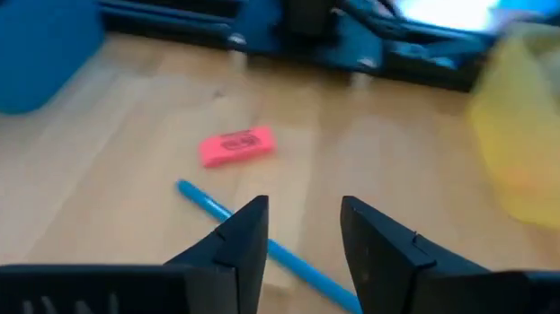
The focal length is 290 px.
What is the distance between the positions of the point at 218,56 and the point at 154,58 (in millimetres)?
56

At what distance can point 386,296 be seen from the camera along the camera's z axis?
0.07 m

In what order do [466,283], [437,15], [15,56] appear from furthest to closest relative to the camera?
[437,15] > [15,56] > [466,283]

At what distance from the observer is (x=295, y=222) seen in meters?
0.17

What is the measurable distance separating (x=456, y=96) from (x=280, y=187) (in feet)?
0.59

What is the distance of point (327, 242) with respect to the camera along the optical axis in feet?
0.55

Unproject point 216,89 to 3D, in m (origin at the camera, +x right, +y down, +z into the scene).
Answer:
(-0.052, -0.055, 0.237)

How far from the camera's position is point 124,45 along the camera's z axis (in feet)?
0.86

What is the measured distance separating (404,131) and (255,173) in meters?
0.12

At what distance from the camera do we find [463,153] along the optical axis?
21.3 centimetres

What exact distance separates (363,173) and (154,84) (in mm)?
178

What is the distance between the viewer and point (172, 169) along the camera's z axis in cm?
19.0

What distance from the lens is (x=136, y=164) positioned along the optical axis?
0.19m

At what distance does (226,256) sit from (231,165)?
0.14 meters

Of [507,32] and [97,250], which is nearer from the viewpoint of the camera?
[97,250]

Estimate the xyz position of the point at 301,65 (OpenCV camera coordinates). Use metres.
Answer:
(0.019, -0.082, 0.262)

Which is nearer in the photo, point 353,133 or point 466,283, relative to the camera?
point 466,283

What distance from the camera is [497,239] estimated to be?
0.573 ft

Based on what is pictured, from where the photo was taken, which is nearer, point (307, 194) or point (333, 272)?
point (333, 272)

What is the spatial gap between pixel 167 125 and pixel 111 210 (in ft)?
0.23

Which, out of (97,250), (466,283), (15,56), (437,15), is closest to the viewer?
(466,283)

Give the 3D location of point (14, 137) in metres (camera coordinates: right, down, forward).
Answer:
(-0.181, -0.013, 0.196)

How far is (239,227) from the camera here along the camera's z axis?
3.01 inches
